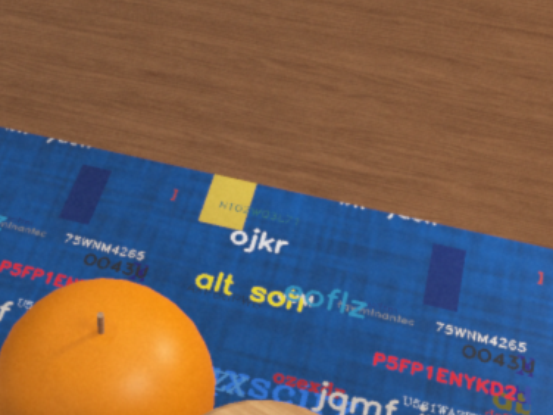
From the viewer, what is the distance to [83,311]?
0.422 metres

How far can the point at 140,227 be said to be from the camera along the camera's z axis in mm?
546

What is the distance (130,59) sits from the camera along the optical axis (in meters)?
1.675

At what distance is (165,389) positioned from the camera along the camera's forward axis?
414 millimetres

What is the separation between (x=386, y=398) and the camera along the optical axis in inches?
19.65

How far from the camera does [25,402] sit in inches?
16.17
